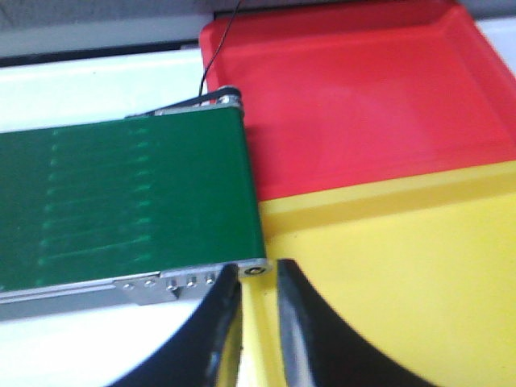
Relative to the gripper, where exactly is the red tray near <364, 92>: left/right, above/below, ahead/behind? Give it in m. right by 0.120; up by 0.009; forward by 0.372
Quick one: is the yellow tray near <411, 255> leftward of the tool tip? no
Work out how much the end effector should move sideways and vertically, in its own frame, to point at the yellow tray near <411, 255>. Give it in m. right by 0.136; down by 0.117
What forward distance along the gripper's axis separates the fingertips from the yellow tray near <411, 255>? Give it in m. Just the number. 0.219
